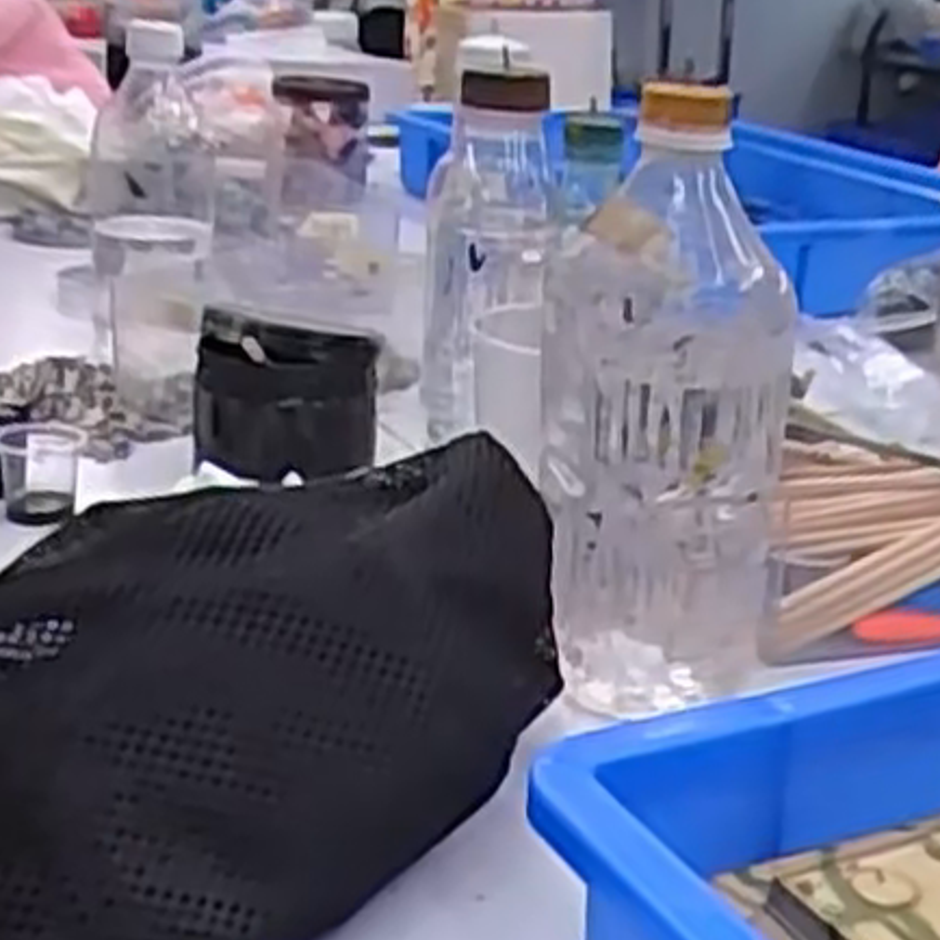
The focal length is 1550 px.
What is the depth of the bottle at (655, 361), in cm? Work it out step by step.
Edge pixels: (667, 81), (667, 712)
Physical size ≈ 21.5 cm
Apparent size = 712 - 81 = 631 px
Depth = focal length * physical size / apparent size = 1550 * 21.5 / 631 = 52.8 cm
